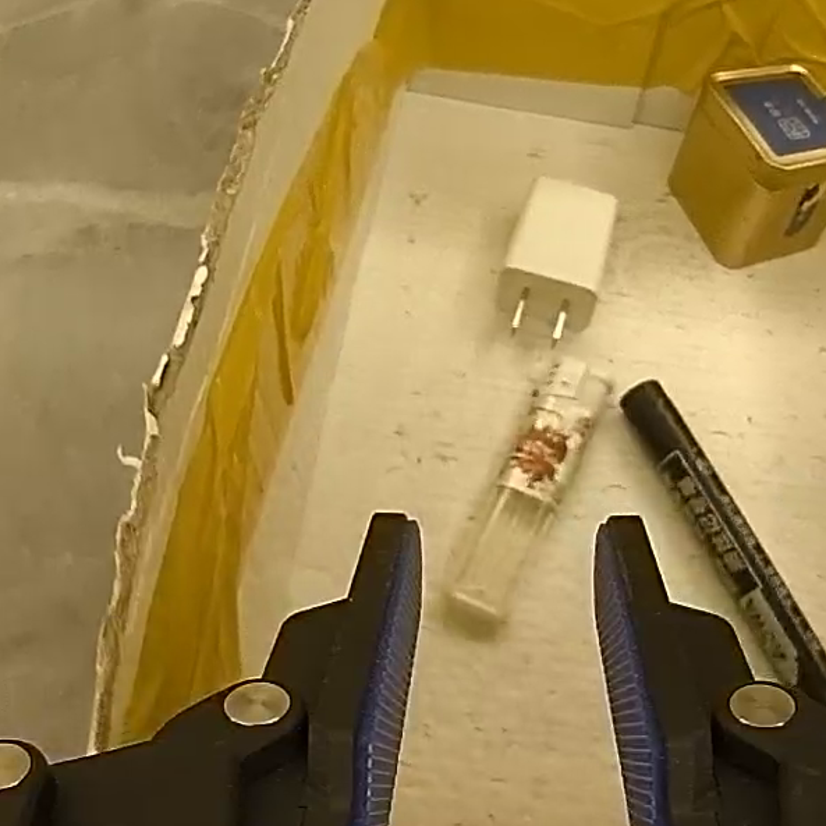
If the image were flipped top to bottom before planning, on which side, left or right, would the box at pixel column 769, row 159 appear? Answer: right
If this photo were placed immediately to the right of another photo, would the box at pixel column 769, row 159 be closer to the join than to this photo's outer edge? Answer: no
